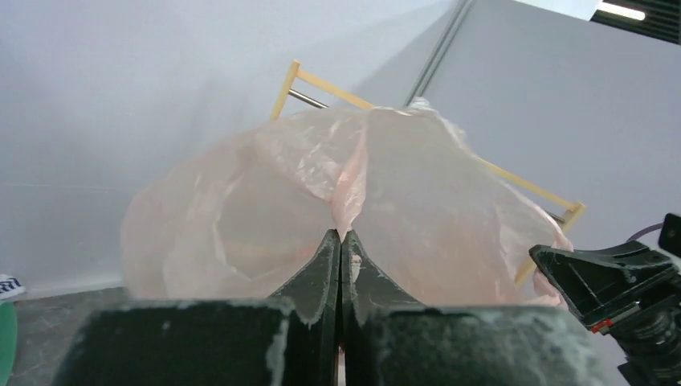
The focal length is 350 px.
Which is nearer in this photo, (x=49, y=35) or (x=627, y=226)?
(x=49, y=35)

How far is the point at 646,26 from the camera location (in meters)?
1.73

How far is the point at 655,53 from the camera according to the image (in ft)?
2.10

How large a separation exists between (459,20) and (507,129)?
0.31m

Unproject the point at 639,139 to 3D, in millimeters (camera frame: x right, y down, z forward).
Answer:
(560, -104, 655)

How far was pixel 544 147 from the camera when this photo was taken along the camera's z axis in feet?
2.49

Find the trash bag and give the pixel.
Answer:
(266, 202)

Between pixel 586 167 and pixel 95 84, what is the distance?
0.92 m

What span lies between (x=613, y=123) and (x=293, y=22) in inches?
25.98

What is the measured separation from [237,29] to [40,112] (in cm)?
33.4

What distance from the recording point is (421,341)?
0.102 feet

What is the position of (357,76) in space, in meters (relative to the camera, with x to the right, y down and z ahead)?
(0.029, -0.287, 0.848)

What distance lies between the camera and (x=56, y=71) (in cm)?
50.8

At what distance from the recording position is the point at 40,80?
504 mm

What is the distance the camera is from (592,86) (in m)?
0.70

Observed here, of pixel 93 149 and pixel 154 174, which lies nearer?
pixel 93 149

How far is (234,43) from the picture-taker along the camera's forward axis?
0.63 m

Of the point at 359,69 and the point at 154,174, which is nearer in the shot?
the point at 154,174
